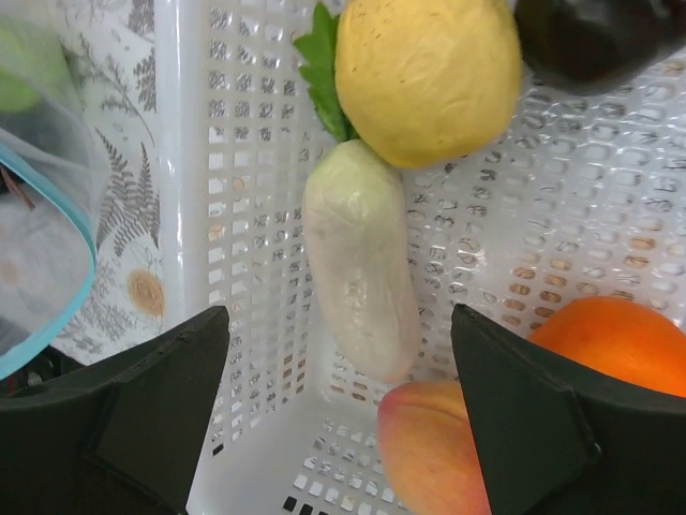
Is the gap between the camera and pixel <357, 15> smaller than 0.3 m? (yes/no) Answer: Yes.
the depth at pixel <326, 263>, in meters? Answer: 0.201 m.
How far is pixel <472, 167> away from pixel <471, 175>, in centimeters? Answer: Approximately 0.4 cm.
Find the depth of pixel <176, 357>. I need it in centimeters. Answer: It's about 10.4 cm away.
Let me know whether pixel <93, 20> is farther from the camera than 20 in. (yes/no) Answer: No.
